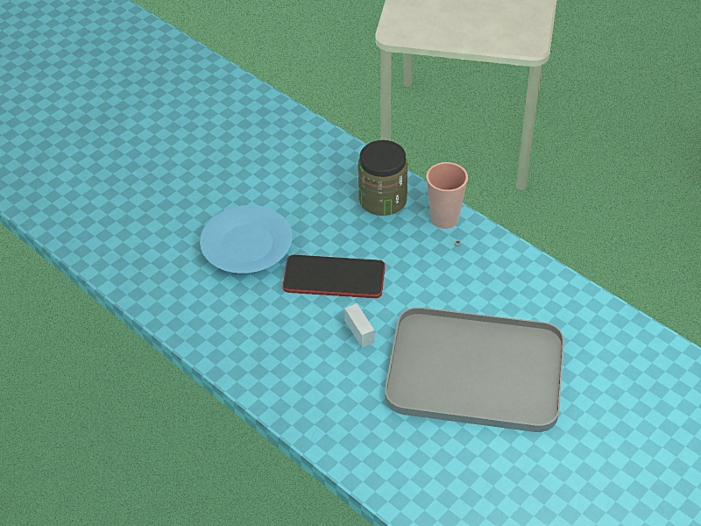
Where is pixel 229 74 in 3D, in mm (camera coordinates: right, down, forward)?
(-226, -349, 2156)

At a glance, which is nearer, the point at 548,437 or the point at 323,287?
the point at 548,437

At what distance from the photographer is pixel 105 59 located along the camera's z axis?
2.195 metres

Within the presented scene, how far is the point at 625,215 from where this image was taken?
123.15 inches

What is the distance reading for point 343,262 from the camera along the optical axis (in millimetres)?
1831

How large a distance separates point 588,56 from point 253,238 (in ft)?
6.588

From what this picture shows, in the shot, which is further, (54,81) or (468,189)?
(468,189)

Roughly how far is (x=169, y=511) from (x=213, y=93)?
3.212 ft

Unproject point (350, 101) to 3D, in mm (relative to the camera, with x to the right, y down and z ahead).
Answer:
(1, -483, 3463)

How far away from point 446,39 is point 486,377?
4.673 feet

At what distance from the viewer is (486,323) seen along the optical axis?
1751mm

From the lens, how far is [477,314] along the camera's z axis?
5.726ft

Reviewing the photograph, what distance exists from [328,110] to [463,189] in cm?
167.0

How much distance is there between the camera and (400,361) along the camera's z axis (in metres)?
1.707

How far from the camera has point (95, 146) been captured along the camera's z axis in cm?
203.4

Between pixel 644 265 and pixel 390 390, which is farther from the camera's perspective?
pixel 644 265

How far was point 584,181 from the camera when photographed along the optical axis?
10.556ft
